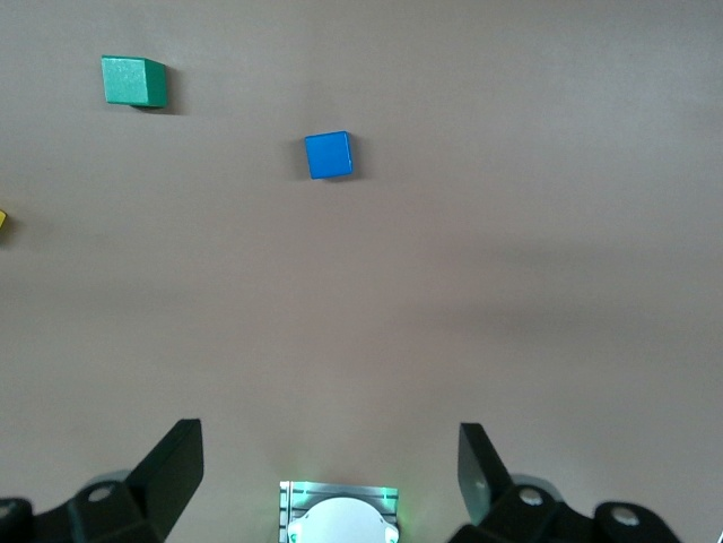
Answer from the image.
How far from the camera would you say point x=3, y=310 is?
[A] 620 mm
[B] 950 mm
A
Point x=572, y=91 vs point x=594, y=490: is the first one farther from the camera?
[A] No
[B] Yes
A
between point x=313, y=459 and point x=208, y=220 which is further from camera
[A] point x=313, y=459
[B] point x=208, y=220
A
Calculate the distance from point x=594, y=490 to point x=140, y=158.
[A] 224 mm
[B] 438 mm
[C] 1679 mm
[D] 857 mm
D
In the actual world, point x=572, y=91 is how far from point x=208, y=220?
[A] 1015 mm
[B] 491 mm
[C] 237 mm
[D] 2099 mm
B
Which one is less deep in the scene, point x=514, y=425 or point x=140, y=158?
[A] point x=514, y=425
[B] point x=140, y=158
B
